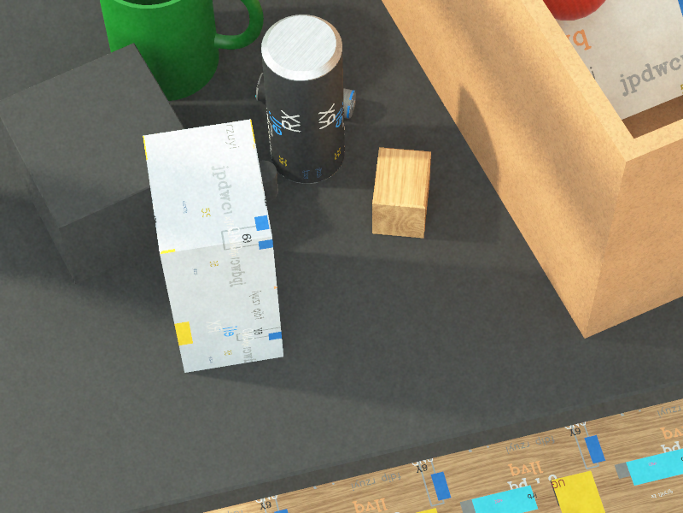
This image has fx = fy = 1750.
Query: Distance from point <272, 15> to the can @ <304, 97>?
Result: 19.0 cm
Query: So which is further, the box @ <215, 244> or the block @ <401, 192>?
Result: The block
Query: Give me the range from the camera to the can @ <304, 97>.
Result: 114.7 cm
Query: Under 50 cm from the camera, point <61, 231>? (Y/N)
Result: N
Query: Depth reading at point <318, 407>?
Result: 115.8 cm
Query: how far between the box @ <215, 244> and the block @ <401, 192>
Result: 19.7 cm
Query: does point <260, 334> exceed 200 cm in distance from the camera
(Y/N)
Result: N
